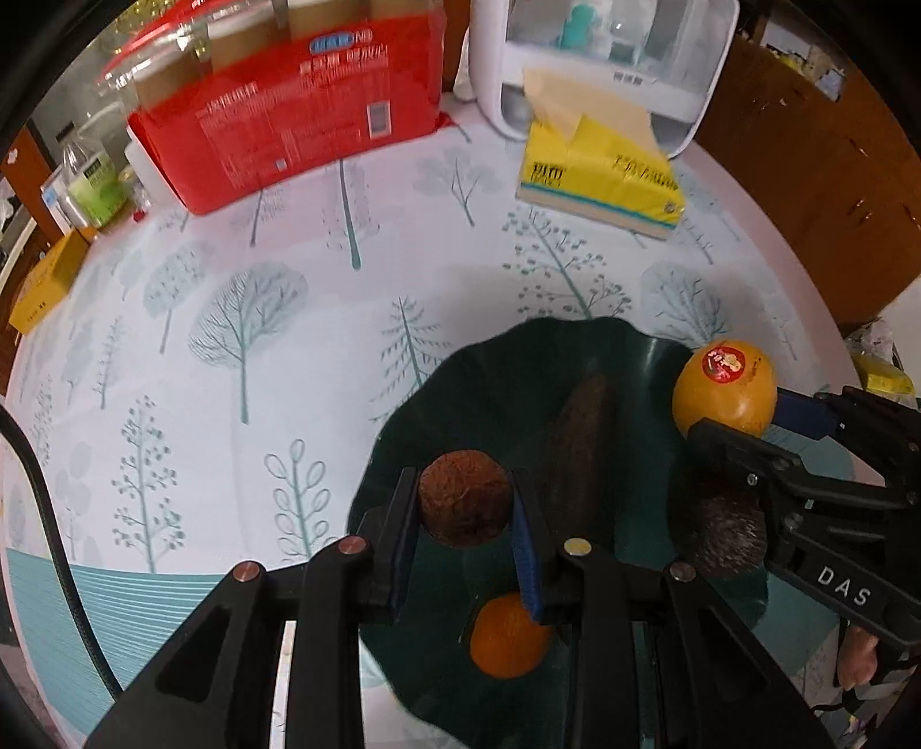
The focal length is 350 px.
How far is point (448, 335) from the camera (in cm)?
20.6
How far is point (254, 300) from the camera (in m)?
0.215
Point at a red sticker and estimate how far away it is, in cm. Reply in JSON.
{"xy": [724, 362], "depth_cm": 11.6}
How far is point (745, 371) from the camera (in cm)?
10.8
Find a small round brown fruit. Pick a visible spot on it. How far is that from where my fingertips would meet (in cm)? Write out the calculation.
Where the fingertips would meet: at (457, 482), depth ≈ 13.1 cm
Small round brown fruit: at (465, 492), depth ≈ 9.9 cm
Forward = object depth - fingertip depth = 9.9 - 13.1 = -3.2 cm
Right of the fingertips ≈ 0.2 cm
Down from the fingertips ≈ -0.5 cm
Straight-line distance = √(forward² + right² + down²) = √((-3.2)² + 0.2² + (-0.5)²) = 3.2 cm
